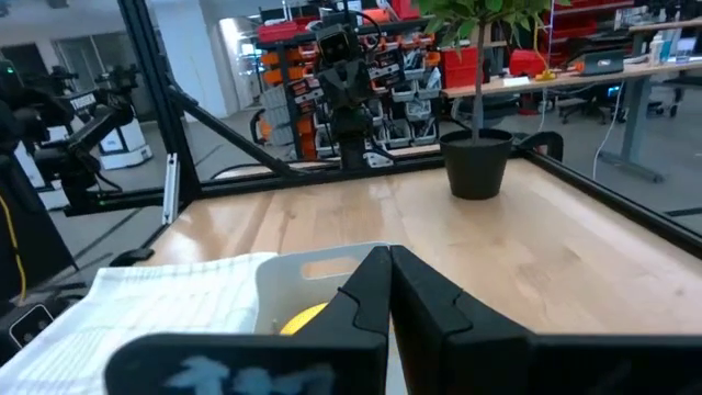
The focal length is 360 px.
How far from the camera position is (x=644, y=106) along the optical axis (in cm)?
272.5

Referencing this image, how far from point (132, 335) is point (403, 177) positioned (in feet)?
1.804

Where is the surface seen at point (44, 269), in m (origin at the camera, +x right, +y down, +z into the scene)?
(-1.975, 0.443, 2.242)

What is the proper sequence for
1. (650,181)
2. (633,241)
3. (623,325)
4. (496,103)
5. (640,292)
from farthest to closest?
(496,103), (650,181), (633,241), (640,292), (623,325)

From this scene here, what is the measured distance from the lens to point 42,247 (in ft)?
7.339

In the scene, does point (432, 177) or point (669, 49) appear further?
point (669, 49)

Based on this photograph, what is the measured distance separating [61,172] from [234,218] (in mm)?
409

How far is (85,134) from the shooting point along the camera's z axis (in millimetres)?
740

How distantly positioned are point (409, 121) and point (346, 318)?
253.3cm

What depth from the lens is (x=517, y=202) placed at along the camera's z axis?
57.9cm

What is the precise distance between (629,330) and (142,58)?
0.822 metres

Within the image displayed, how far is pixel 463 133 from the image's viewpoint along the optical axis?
2.125 ft

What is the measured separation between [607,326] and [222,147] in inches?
199.06

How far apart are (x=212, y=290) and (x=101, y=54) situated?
18.343ft

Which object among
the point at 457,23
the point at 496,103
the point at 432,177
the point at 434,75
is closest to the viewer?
the point at 457,23

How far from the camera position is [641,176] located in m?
2.699

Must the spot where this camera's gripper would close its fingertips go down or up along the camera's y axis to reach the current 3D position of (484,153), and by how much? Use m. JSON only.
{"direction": "up", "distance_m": 0.092}

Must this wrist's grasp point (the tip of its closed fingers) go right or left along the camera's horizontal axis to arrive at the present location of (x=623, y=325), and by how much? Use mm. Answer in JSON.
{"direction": "right", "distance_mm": 236}

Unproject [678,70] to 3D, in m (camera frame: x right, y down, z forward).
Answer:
(2.146, -0.853, 2.318)

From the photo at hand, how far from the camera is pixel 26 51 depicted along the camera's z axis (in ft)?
14.117

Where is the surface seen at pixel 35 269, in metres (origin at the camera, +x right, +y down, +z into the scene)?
(-1.974, 0.430, 2.179)

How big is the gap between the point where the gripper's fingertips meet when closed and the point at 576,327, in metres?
0.306

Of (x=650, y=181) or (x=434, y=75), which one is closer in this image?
(x=434, y=75)

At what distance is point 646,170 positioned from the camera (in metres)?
2.668

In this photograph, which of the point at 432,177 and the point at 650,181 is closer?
the point at 432,177

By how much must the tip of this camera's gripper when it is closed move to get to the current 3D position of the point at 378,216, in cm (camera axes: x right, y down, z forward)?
(3.2, 0.9, 48.0)

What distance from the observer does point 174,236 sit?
2.013 ft
